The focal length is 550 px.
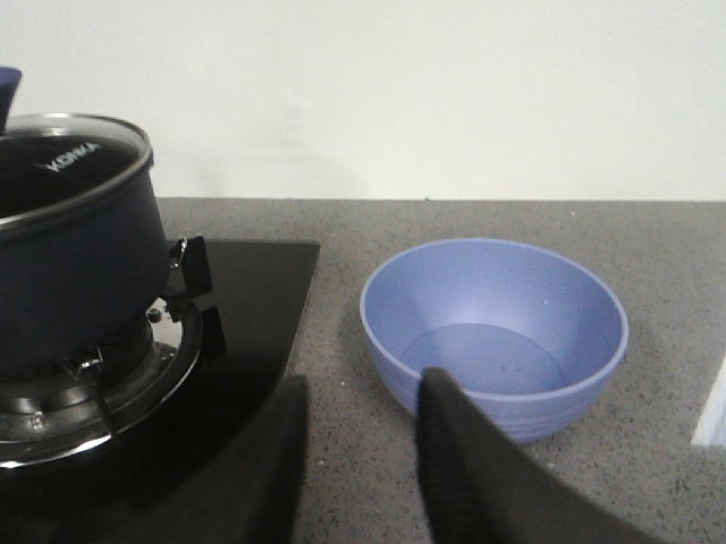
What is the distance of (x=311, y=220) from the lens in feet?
1.88

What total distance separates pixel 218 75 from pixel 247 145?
75mm

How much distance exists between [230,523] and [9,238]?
9.31 inches

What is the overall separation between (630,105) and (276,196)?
380mm

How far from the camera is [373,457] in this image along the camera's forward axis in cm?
32.4

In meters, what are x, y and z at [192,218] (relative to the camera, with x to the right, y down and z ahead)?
(-0.183, -0.044, 0.583)

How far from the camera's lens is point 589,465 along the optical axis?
0.31 meters

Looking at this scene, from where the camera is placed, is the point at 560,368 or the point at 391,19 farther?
the point at 391,19

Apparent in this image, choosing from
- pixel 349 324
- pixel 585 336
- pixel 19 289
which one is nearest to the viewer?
pixel 19 289

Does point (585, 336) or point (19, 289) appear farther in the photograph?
point (585, 336)

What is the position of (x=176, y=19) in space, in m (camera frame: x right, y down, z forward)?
(-0.178, -0.224, 0.522)

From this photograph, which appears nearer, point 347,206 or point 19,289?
point 19,289

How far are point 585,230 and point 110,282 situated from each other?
1.387 ft

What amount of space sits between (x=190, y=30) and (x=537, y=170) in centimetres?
37.7

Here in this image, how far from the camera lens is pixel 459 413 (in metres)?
0.09

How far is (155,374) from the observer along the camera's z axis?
36.8 cm

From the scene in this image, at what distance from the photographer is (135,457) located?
323 mm

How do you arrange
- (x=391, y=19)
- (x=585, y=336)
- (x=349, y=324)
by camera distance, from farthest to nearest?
1. (x=391, y=19)
2. (x=349, y=324)
3. (x=585, y=336)

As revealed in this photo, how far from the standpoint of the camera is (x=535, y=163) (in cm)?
59.7

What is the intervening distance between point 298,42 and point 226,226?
193 mm

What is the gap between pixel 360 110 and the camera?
22.31 inches

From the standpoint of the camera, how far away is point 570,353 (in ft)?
1.14

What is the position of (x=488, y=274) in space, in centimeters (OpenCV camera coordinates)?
(8.5, 1.0, 39.1)
